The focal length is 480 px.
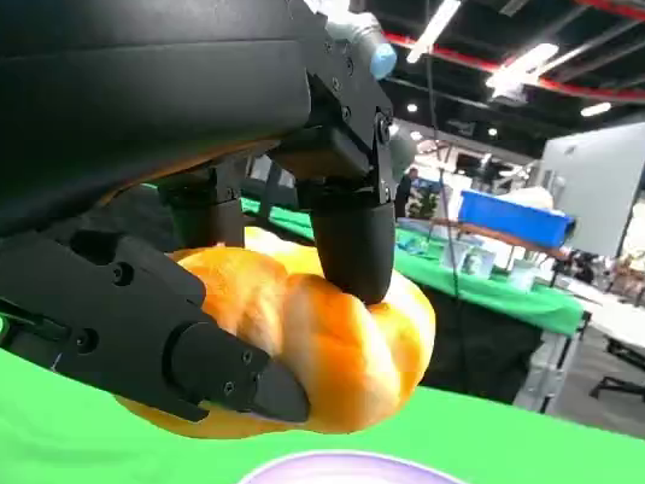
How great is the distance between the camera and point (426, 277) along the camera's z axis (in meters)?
0.944

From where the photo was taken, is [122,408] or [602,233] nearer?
[122,408]

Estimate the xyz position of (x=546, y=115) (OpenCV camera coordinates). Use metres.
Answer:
(2.822, -1.598, 6.016)

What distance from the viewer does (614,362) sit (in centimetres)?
426.6

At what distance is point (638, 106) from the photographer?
18.037 feet

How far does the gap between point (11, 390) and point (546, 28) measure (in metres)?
6.050

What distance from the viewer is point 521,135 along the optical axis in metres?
6.069

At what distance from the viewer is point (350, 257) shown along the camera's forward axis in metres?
0.135

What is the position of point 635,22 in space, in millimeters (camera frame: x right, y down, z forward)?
(2842, -1998, 4343)

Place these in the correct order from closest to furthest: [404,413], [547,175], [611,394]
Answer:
[404,413]
[547,175]
[611,394]

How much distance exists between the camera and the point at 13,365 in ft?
1.125

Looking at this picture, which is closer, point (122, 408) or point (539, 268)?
point (122, 408)

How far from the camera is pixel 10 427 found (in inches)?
10.77

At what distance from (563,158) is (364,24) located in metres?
0.826

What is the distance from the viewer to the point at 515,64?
5688mm

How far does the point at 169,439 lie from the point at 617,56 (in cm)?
596.8

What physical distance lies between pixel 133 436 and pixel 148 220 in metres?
0.705

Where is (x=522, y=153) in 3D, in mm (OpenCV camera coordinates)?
(2549, -1123, 6088)

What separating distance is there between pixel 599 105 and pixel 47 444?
6897 mm

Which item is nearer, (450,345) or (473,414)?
(473,414)

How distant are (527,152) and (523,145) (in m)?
0.104

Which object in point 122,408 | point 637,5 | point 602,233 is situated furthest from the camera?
point 637,5

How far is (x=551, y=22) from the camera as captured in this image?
5.055m
